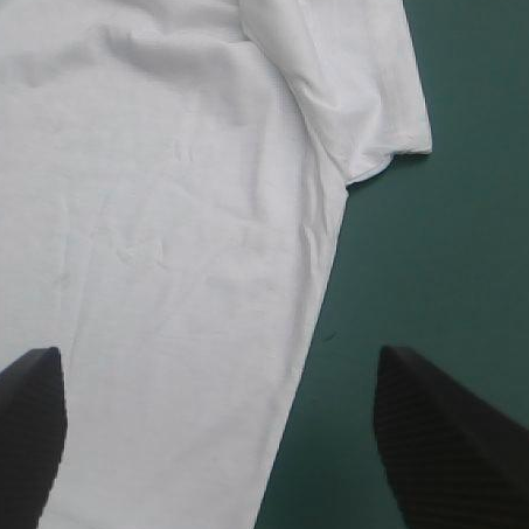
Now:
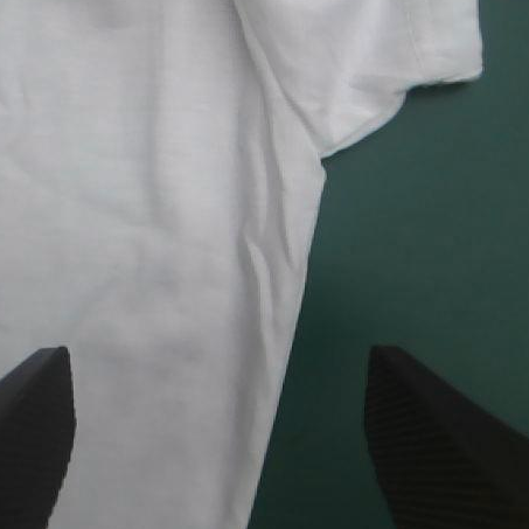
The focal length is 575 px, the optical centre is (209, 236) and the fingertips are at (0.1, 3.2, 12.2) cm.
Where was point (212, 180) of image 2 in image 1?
[286, 196]
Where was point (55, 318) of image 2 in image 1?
[196, 264]
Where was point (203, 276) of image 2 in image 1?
[279, 246]
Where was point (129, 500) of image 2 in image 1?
[230, 364]
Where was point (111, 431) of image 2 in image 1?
[222, 326]
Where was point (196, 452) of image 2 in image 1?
[271, 339]
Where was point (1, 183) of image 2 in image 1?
[174, 197]
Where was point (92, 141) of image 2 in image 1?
[224, 177]
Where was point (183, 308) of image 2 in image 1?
[267, 262]
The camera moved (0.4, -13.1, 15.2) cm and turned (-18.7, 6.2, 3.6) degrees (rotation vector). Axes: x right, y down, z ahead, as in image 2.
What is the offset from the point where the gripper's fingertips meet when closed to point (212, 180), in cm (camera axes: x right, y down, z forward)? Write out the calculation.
Match in image 1: (286, 196)
Lens distortion: small
With the camera's turn undone = (286, 196) rotated by (18.7, -6.2, -3.6) degrees = (217, -6)
Parallax in y = -6 - 180 = -186 px
Pixels from centre = -6 - 236 = -242 px
Depth = (focal length * move down - pixels from centre * move ahead) / parallax = (575 * (-13.1) - (-242) * 15.2) / (-186) = (-7532.5 - (-3678.4)) / (-186) = -3854.1 / (-186) = 20.7 cm
Right of the camera = (x - centre x) * depth / focal length = (212 - 209) * 20.7 / 575 = 0.1 cm
Down from the camera = (y - centre y) * depth / focal length = (180 - 236) * 20.7 / 575 = -2.0 cm
Offset = (right, down, depth) - fingertips = (0.1, -2.0, 20.7) - (0.1, 3.2, 12.2) = (0.0, -5.2, 8.5) cm
Is that point where the fingertips would close? no
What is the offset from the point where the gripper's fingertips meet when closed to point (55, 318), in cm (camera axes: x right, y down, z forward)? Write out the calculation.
Match in image 1: (196, 264)
Lens distortion: small
With the camera's turn undone = (196, 264) rotated by (18.7, -6.2, -3.6) degrees = (127, 74)
Parallax in y = 74 - 318 = -244 px
Pixels from centre = 74 - 236 = -162 px
Depth = (focal length * move down - pixels from centre * move ahead) / parallax = (575 * (-13.1) - (-162) * 15.2) / (-244) = (-7532.5 - (-2462.4)) / (-244) = -5070.1 / (-244) = 20.8 cm
Right of the camera = (x - centre x) * depth / focal length = (55 - 209) * 20.8 / 575 = -5.6 cm
Down from the camera = (y - centre y) * depth / focal length = (318 - 236) * 20.8 / 575 = 3.0 cm
Offset = (right, down, depth) - fingertips = (-5.6, 3.0, 20.8) - (0.1, 3.2, 12.2) = (-5.7, -0.2, 8.6) cm
Is that point where the fingertips would close? no
